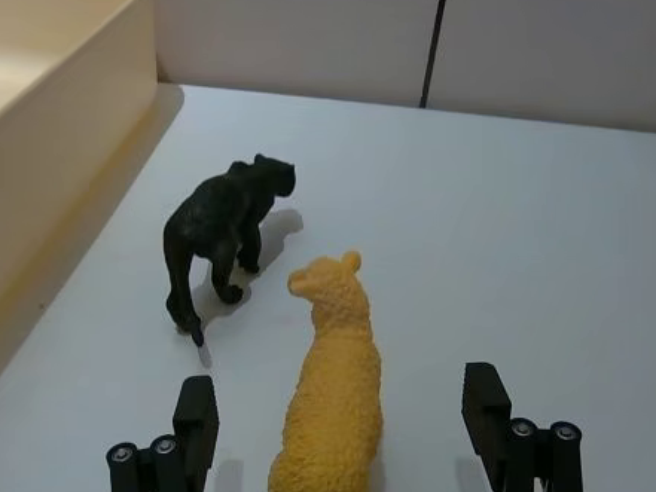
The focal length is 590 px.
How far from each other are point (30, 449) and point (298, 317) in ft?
0.38

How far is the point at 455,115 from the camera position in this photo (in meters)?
0.41

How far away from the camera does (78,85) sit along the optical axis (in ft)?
0.86

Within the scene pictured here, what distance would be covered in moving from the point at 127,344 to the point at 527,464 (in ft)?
0.54

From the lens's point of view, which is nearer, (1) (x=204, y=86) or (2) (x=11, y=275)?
(2) (x=11, y=275)

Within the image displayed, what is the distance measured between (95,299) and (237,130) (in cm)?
15.8

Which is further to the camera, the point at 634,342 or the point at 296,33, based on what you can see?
the point at 296,33

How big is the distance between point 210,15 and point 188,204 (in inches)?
8.36

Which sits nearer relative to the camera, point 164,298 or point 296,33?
point 164,298

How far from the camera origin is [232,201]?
23.9 centimetres

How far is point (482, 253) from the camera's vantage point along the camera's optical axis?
0.30 meters

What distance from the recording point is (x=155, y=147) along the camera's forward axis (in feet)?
1.15

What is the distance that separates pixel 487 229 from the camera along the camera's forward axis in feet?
1.03

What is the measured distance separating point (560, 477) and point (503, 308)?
0.14 metres

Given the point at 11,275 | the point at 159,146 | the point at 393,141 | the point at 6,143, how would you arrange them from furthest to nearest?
the point at 393,141 > the point at 159,146 > the point at 11,275 > the point at 6,143

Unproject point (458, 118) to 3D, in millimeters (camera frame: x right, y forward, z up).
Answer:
(89, 403, 87)

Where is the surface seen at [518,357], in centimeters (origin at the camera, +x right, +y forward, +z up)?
(8.1, 24.8, -4.8)

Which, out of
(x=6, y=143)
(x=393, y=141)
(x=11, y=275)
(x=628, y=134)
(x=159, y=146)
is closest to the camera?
(x=6, y=143)

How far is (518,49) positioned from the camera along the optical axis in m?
0.38

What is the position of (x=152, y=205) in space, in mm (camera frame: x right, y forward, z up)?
(-93, 309, 21)

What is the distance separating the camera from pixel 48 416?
212mm

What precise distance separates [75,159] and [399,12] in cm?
22.0

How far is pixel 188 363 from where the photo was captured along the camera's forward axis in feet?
0.77
